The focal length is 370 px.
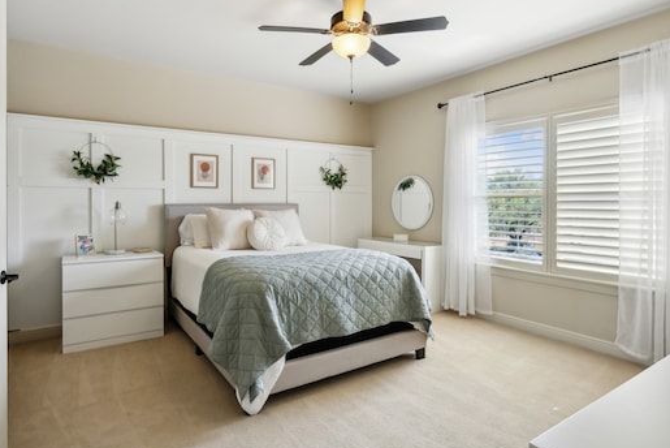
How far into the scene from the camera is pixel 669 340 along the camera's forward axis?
9.19 ft

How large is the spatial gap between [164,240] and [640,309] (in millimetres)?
4224

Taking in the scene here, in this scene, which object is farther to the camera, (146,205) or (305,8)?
(146,205)

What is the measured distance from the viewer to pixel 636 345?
2962 mm

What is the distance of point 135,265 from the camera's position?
3.34m

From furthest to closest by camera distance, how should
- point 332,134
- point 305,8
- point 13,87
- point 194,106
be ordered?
1. point 332,134
2. point 194,106
3. point 13,87
4. point 305,8

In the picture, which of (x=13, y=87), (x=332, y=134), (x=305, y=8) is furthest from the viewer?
(x=332, y=134)

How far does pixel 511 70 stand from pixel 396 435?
11.4 ft

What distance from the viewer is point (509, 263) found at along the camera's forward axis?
3.90 metres

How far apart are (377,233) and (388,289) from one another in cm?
276

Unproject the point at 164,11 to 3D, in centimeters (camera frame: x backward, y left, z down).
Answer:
(-270, 131, -163)

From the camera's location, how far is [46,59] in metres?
3.30

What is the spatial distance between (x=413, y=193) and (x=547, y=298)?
1951mm

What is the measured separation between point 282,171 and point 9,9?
291 cm

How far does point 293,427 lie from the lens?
213 cm

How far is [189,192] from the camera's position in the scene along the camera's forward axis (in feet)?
13.3

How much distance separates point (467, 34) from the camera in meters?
3.20

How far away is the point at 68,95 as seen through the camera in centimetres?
343

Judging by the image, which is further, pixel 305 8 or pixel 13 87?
pixel 13 87

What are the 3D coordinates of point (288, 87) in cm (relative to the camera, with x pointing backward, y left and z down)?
(-470, 61, -177)

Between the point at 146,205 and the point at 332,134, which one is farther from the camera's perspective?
the point at 332,134

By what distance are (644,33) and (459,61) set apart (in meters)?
1.45

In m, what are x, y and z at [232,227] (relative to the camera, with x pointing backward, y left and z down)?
(-3.69, 1.03, 0.03)
